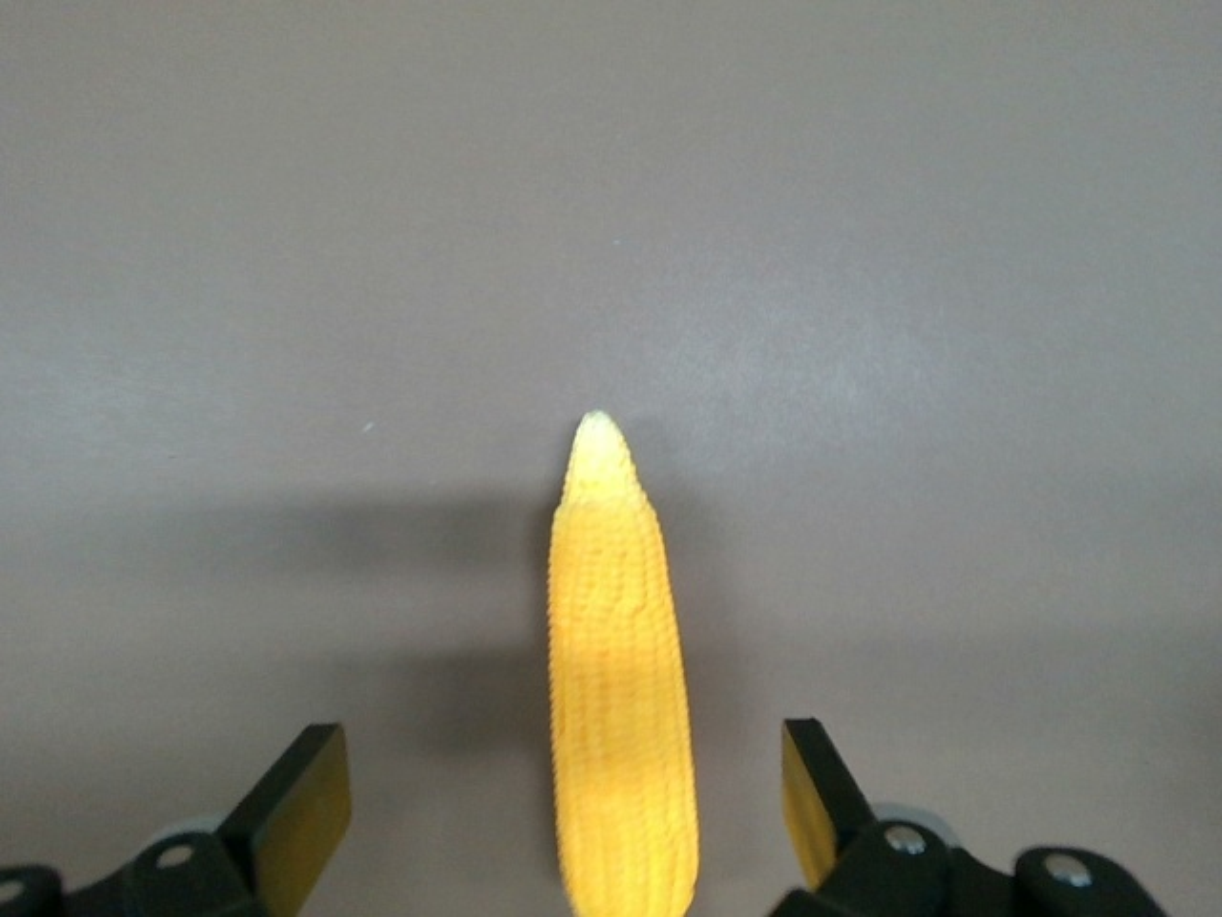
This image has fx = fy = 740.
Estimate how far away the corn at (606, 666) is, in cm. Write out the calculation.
Physical size ≈ 4.4 cm
Opposite edges: (551, 670), (681, 661)
Size in the image = √((681 − 551)² + (670 − 661)²) = 130 px
Distance = focal length × physical size / size in the image = 740 × 4.4 / 130 = 25.0 cm
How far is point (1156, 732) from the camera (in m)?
0.282
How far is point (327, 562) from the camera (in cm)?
28.5
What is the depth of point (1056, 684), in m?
0.282
